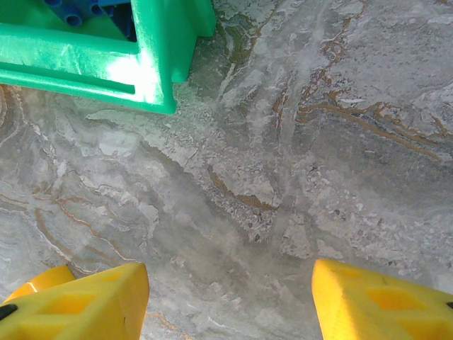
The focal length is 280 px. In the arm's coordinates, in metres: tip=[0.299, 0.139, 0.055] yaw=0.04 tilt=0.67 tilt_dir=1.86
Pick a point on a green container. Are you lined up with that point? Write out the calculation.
Green container: pixel (88, 60)
Where the gripper would land if lowered vertically: (246, 261)
Offset right in the picture ≈ -0.060 m
Offset up in the picture ≈ 0.087 m
Picture right, in the arm's axes = (cos(yaw), sin(yaw)) = (cos(0.04), sin(0.04)) = (0.999, 0.040)
Picture up, in the arm's axes = (-sin(yaw), cos(yaw)) = (-0.040, 0.999)
Move = offset right × picture right + offset up × picture up = -0.060 × (0.999, 0.040) + 0.087 × (-0.040, 0.999) = (-0.063, 0.085) m
Goal = tip + move = (0.299, 0.139) + (-0.063, 0.085) = (0.236, 0.224) m
Distance to move = √((-0.063)² + 0.085²) = 0.106 m
Lined up (within 0.02 m)? 0.106 ≥ 0.02, so no
